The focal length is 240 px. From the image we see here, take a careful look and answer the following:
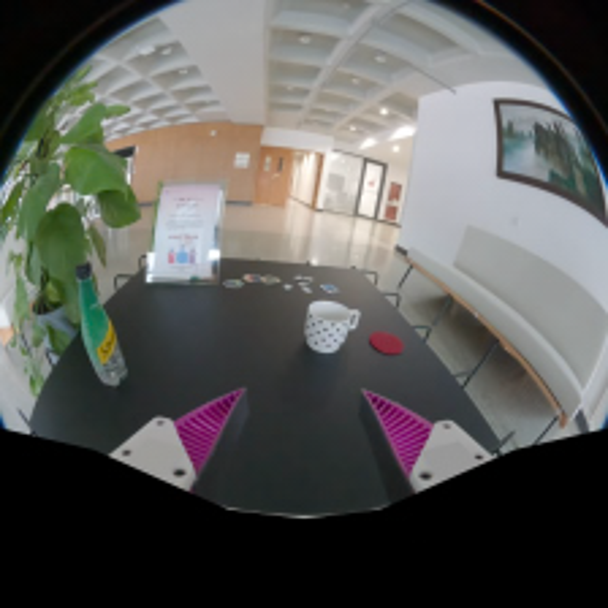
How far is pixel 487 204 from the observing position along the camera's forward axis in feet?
5.70

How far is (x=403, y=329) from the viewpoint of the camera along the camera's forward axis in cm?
63.1

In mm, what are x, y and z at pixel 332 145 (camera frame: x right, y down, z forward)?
(935, -5256, 6585)

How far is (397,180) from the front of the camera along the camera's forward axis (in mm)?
7425

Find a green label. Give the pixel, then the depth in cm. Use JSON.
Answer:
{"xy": [104, 340], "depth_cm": 25.2}

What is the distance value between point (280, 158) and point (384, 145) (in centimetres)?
328.2

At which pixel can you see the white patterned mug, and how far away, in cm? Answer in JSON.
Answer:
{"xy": [329, 327], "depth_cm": 44.8}

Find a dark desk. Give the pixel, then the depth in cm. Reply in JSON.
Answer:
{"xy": [259, 394], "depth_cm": 35.9}

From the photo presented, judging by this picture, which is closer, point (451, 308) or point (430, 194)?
point (451, 308)

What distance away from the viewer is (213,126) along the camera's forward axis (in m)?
5.53

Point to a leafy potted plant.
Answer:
[55, 204]

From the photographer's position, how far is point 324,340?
18.46 inches

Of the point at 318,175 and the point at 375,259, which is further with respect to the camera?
the point at 318,175

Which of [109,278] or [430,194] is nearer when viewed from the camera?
[109,278]

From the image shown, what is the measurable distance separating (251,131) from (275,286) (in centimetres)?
759.7

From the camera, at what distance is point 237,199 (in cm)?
688.1

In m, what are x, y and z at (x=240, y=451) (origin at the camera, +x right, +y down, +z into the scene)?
(-0.084, 0.194, 0.258)

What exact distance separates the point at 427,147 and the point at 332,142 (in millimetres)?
5009

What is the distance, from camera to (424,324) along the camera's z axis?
151.9 cm

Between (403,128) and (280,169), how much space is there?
160.20 inches

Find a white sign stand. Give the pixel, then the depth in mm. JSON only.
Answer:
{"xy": [185, 232], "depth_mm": 640}

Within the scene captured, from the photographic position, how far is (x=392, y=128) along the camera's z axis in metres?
4.50
